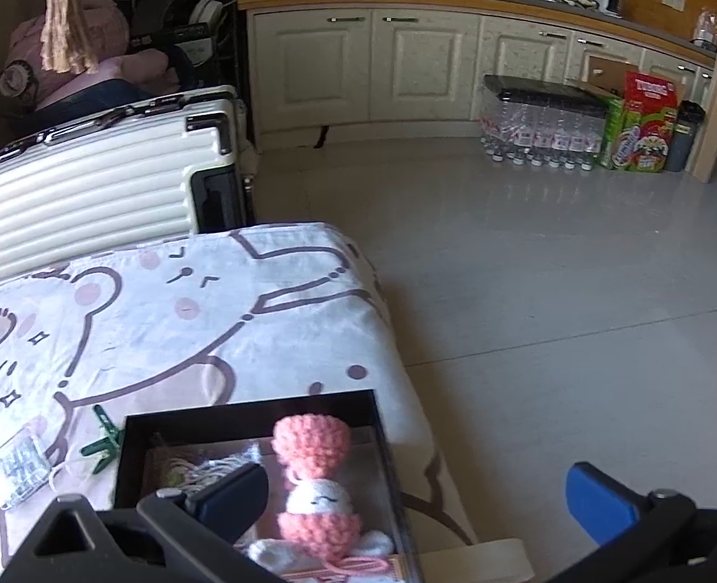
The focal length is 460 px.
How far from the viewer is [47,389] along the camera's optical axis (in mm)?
409

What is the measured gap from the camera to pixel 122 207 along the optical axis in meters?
0.580

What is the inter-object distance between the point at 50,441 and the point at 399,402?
13.25 inches

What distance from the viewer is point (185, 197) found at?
593 mm

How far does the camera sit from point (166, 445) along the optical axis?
32.4 centimetres

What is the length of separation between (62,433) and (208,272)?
0.260 meters

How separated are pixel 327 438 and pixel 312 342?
0.166 m

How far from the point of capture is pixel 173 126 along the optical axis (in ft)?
1.757

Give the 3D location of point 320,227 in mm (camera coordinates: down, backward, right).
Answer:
(-86, -621, -51)

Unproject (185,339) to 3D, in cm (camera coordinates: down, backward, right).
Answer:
(4.5, -45.7, -17.9)

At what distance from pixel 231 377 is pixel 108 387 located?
13.3cm

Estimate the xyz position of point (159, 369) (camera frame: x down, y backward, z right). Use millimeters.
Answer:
(70, -424, -197)

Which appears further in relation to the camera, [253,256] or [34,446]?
[253,256]

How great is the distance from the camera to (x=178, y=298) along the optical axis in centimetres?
51.3

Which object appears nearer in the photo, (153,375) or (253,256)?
(153,375)

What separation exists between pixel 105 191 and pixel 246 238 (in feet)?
0.709

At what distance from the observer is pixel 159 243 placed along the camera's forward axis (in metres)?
0.608

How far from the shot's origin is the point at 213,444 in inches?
12.90

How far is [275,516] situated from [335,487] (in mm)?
51

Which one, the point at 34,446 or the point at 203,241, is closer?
the point at 34,446

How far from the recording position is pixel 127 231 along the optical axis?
60.1 centimetres
